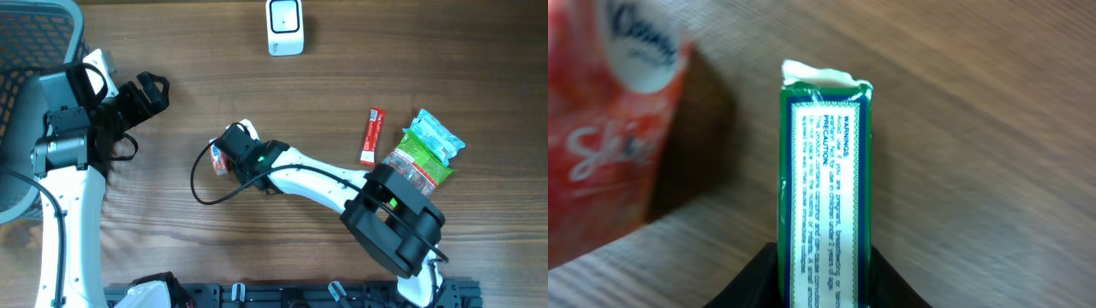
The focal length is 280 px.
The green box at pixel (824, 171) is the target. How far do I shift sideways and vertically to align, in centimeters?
0.1 to the right and 3.8 up

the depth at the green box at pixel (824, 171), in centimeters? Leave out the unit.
6.9

